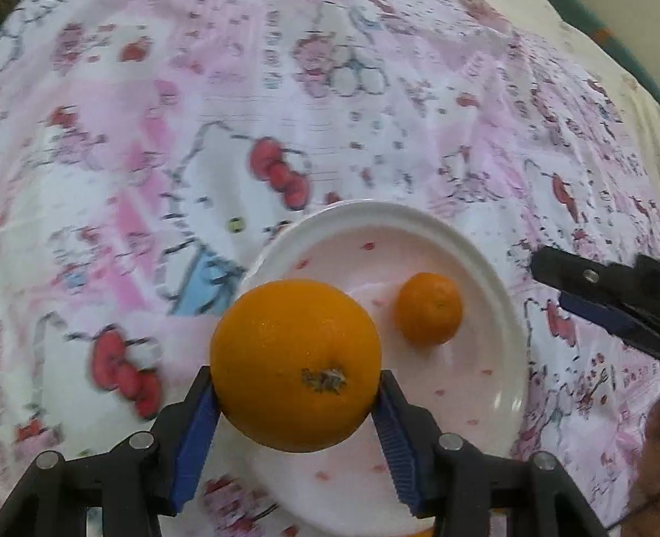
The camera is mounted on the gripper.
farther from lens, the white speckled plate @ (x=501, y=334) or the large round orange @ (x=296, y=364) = The white speckled plate
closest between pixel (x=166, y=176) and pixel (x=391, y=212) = Pixel (x=166, y=176)
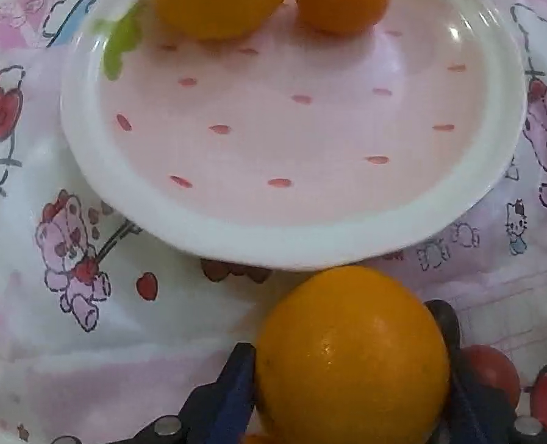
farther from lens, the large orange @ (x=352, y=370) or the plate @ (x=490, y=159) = The plate
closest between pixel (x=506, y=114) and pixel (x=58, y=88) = Pixel (x=506, y=114)
